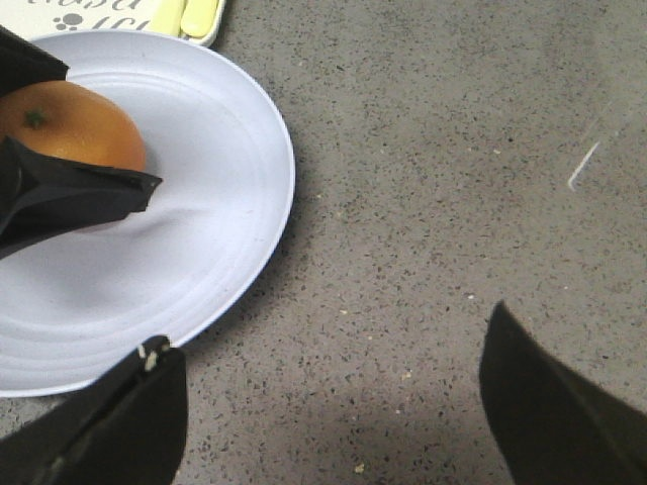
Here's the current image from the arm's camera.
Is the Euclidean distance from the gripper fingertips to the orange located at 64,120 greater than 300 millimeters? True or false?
false
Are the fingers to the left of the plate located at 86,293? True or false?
false
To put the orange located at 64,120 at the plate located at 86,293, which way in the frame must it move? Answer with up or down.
down
